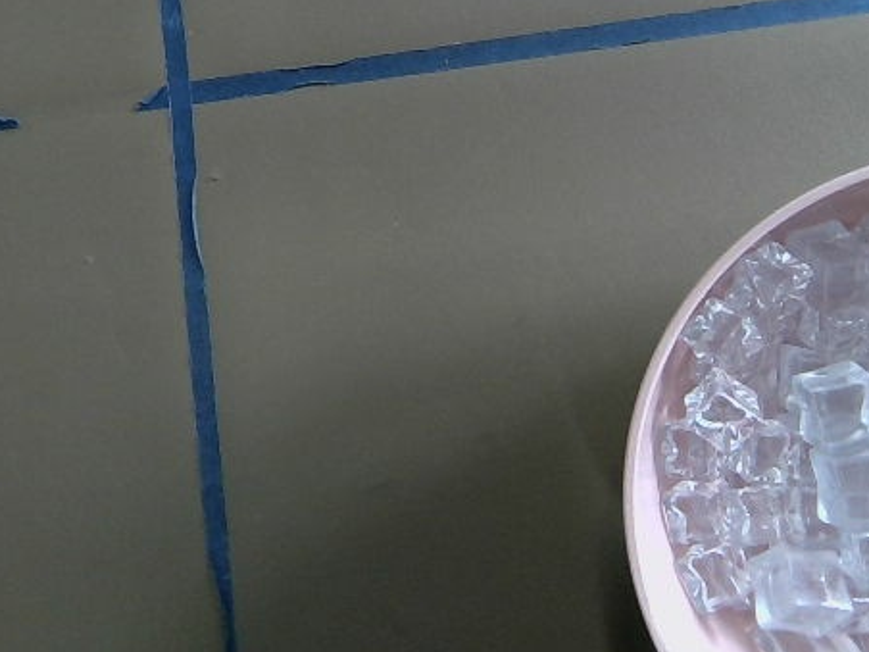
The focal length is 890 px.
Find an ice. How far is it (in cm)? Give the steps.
Pixel: (802, 595)
Endpoints: (755, 597), (844, 583)
Size in the image = sqrt((844 - 755)^2 + (597 - 583)^2) = 90 px
Real size ≈ 2.9 cm
Depth = focal length * real size / size in the image = 890 * 2.9 / 90 = 28.7 cm
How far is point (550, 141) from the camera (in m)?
0.362
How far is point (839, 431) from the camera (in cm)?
29.5
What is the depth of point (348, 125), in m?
0.372
